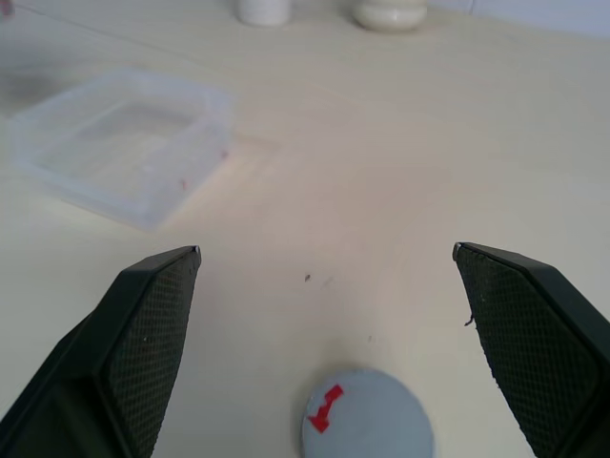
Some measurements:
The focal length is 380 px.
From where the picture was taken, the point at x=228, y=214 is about 230 mm away.
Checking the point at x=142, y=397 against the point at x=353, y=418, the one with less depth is the point at x=142, y=397.
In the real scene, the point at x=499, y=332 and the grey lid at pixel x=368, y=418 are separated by 74 mm, point to point.
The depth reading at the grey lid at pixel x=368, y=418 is 136 mm.
